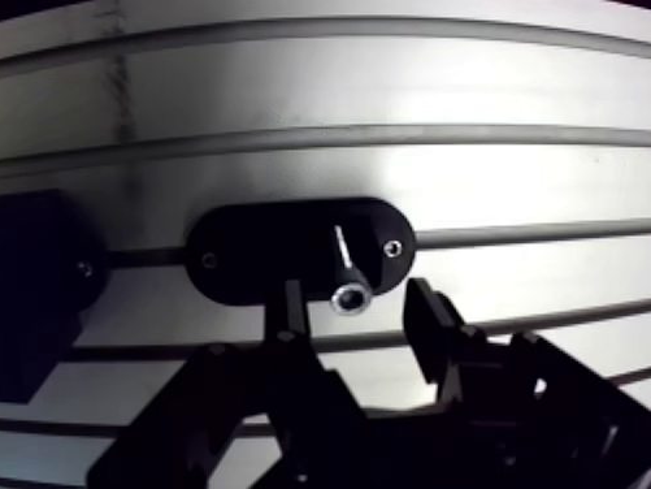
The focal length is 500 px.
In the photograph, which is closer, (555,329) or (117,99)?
(117,99)

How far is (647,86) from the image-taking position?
22.8 centimetres

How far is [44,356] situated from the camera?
0.18m

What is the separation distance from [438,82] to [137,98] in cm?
13.6

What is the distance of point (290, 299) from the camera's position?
0.16 metres

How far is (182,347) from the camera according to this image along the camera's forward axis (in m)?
0.24

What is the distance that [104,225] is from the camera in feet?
0.71

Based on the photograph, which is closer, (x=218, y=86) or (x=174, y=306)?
(x=218, y=86)

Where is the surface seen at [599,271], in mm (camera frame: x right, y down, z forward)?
(156, 14, 252)

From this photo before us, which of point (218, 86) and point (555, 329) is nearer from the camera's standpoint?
point (218, 86)

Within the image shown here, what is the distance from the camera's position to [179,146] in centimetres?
21.8

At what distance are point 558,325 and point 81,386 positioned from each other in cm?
26.8

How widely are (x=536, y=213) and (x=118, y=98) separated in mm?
208

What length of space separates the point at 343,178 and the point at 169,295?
99mm

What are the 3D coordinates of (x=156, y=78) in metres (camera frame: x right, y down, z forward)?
(-0.073, -0.074, 0.202)

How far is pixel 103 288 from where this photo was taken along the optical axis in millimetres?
215

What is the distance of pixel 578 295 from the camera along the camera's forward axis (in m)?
0.25
